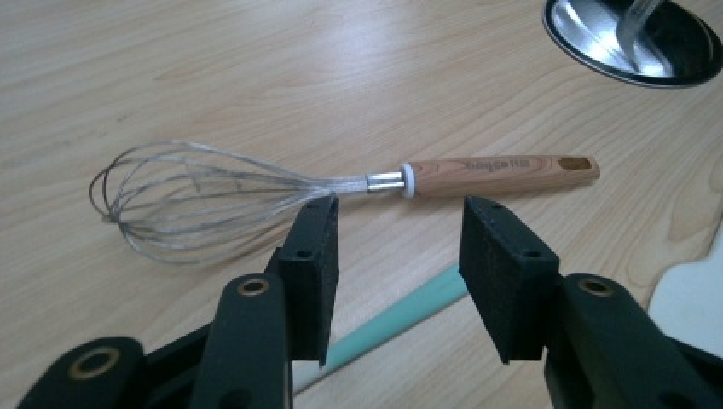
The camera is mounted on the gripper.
The real width of the wooden handle @ (x=503, y=174) is roughly 0.8 inches.
The camera depth at the whisk @ (x=196, y=200) is 8.4 inches.
